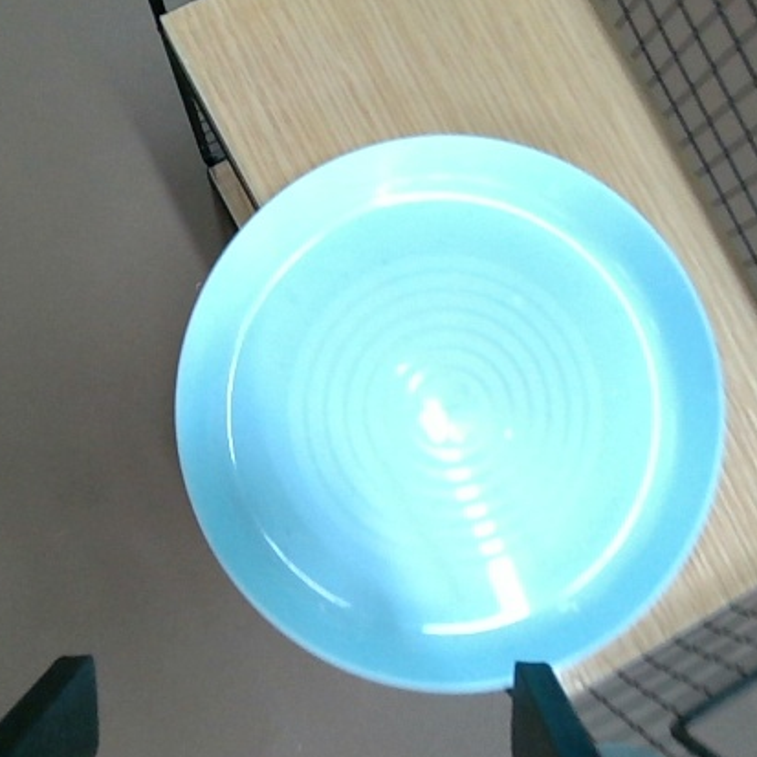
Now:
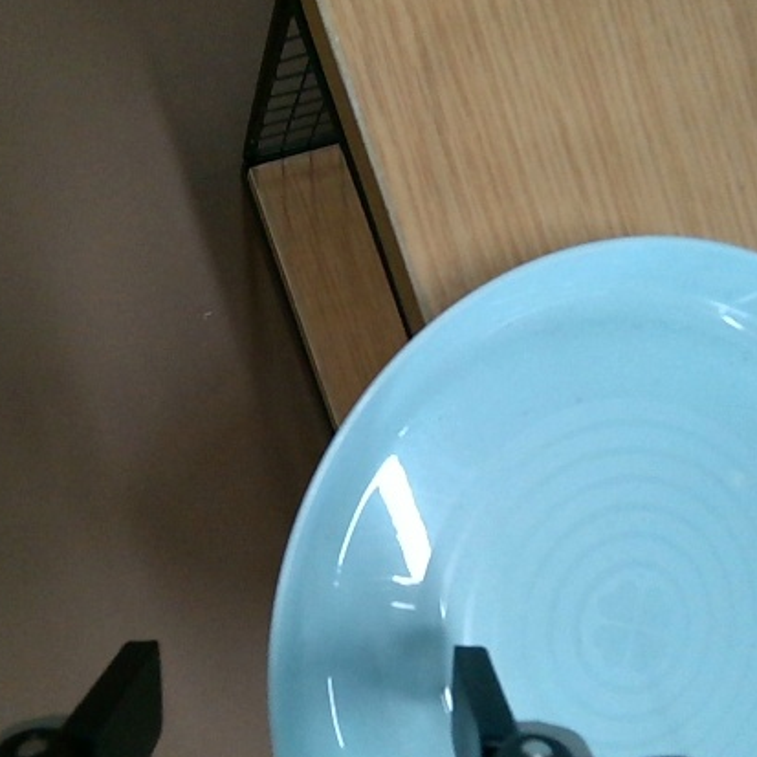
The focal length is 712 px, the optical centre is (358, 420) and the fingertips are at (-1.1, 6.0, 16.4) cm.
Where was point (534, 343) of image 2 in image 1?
[339, 225]
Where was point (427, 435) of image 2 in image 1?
[274, 302]
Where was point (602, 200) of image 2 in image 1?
[385, 125]
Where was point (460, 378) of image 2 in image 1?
[290, 256]
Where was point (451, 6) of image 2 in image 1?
[259, 22]
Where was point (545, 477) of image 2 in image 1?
[367, 317]
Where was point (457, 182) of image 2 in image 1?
[279, 134]
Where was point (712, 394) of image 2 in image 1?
[487, 245]
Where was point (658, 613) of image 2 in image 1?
[468, 400]
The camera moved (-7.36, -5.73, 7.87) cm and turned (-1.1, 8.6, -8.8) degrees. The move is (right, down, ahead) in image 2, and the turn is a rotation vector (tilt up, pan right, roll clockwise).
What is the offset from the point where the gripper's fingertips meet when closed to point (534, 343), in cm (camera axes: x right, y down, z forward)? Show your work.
Same point in image 1: (339, 225)
Lens distortion: small
Without the rotation = (339, 225) rotated by (1.1, -8.6, 8.8) degrees = (263, 199)
Disparity in x = 263 - 534 = -271 px
Pixels from centre = 263 - 358 = -95 px
Depth = (focal length * move right - pixels from centre * move ahead) / disparity = (712 * (-7.36) - (-95) * 7.87) / (-271) = (-5240.32 - (-747.65)) / (-271) = -4492.67 / (-271) = 16.6 cm
Right of the camera = (x - centre x) * depth / focal length = (534 - 358) * 16.6 / 712 = 4.1 cm
Down from the camera = (y - centre y) * depth / focal length = (343 - 420) * 16.6 / 712 = -1.8 cm
Offset = (right, down, depth) - fingertips = (4.1, -1.8, 16.6) - (-1.1, 6.0, 16.4) = (5.2, -7.8, 0.2) cm
If I closed now, would that point be between the fingertips? no
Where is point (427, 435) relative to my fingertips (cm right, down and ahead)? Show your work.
Same point in image 1: (274, 302)
Lens distortion: small
Without the rotation = (274, 302) rotated by (1.1, -8.6, 8.8) degrees = (184, 264)
Disparity in x = 184 - 427 = -243 px
Pixels from centre = 184 - 358 = -174 px
Depth = (focal length * move right - pixels from centre * move ahead) / disparity = (712 * (-7.36) - (-174) * 7.87) / (-243) = (-5240.32 - (-1369.38)) / (-243) = -3870.94 / (-243) = 15.9 cm
Right of the camera = (x - centre x) * depth / focal length = (427 - 358) * 15.9 / 712 = 1.5 cm
Down from the camera = (y - centre y) * depth / focal length = (435 - 420) * 15.9 / 712 = 0.3 cm
Offset = (right, down, depth) - fingertips = (1.5, 0.3, 15.9) - (-1.1, 6.0, 16.4) = (2.6, -5.7, -0.5) cm
If I closed now, would that point be between the fingertips? no
